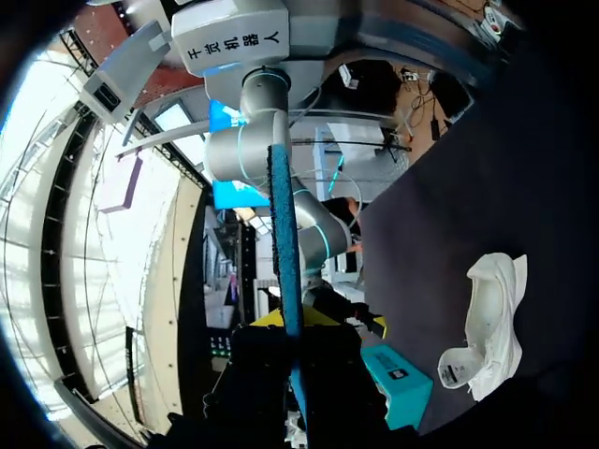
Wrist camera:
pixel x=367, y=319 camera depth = 0.3 m
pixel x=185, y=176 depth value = 5.4 m
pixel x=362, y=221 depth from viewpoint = 1.0 m
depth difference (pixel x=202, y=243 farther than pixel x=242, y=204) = 4.0 m
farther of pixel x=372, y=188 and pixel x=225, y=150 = Pixel x=372, y=188
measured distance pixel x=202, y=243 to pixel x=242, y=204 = 4.8 m
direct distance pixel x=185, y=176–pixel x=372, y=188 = 5.6 m
